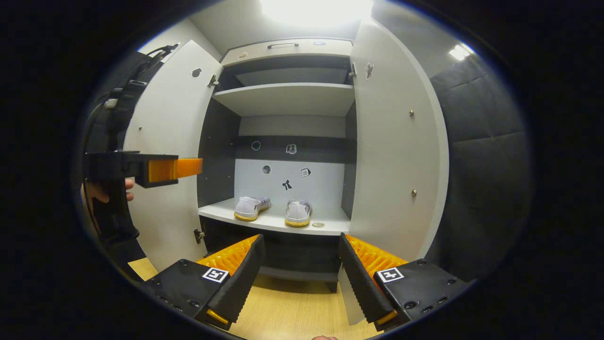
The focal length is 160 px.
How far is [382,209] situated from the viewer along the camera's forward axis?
19.3 centimetres

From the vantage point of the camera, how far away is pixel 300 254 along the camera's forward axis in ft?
1.583

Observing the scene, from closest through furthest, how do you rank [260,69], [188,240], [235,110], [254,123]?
1. [188,240]
2. [260,69]
3. [235,110]
4. [254,123]

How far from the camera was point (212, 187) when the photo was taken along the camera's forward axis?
478 mm

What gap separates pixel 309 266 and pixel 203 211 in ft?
1.295

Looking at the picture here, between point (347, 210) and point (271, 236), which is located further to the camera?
point (271, 236)

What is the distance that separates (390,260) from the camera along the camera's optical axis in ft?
0.266

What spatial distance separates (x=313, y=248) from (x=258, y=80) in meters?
0.852

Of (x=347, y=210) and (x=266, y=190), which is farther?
(x=266, y=190)

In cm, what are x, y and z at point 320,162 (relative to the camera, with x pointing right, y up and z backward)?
(7.2, 5.2, -61.8)

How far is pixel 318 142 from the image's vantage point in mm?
617

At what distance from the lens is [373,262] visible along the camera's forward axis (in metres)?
0.085

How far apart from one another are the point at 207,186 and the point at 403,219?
54.1cm

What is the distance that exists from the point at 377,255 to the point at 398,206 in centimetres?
8.4

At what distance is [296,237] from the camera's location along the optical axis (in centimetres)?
62.1

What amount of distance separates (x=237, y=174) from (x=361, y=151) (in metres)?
0.544

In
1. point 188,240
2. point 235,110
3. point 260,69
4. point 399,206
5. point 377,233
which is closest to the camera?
point 399,206

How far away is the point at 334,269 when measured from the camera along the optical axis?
38.3 centimetres

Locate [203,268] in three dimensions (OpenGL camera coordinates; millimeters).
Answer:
(-63, -69, -61)

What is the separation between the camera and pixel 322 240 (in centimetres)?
60.6

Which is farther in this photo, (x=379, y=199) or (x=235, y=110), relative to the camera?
(x=235, y=110)

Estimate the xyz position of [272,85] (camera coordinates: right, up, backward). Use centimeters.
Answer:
(-9.6, 31.3, -39.1)

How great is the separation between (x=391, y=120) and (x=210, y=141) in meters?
0.522
